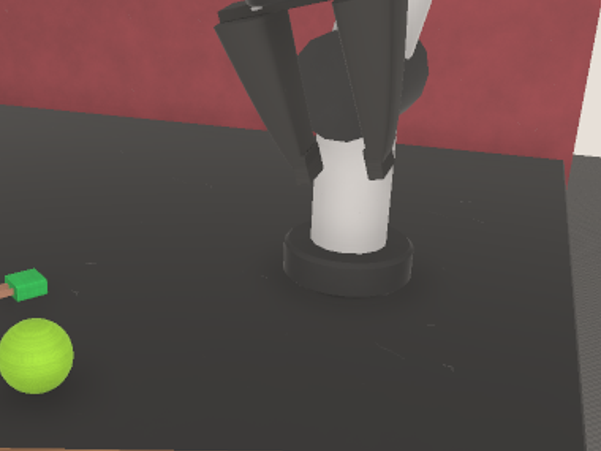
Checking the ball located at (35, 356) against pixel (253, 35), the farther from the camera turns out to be the ball located at (35, 356).
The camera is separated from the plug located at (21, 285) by 65.3 cm.
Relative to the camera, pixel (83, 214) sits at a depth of 86.4 cm.
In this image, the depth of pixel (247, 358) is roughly 59.4 cm.
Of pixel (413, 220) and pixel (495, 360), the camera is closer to pixel (495, 360).
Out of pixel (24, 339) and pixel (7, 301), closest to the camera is pixel (24, 339).
